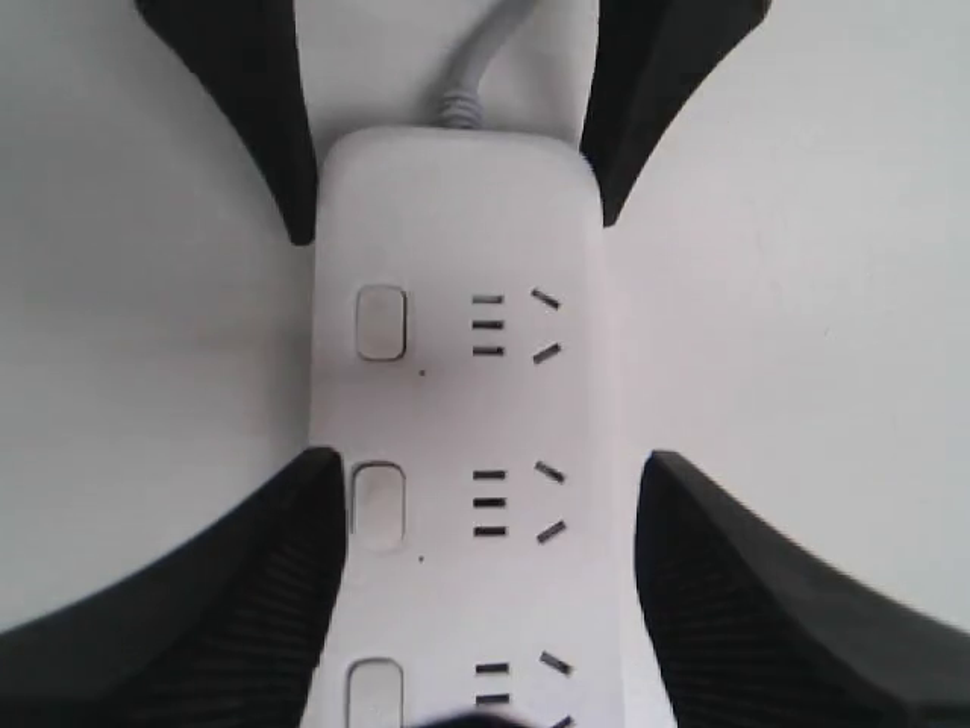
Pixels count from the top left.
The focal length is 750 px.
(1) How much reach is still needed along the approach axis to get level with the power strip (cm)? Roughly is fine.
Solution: 5
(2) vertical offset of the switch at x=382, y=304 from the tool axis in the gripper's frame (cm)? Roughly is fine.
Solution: up by 2
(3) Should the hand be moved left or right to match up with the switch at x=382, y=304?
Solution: left
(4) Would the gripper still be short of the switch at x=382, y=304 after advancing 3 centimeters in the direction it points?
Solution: Yes.
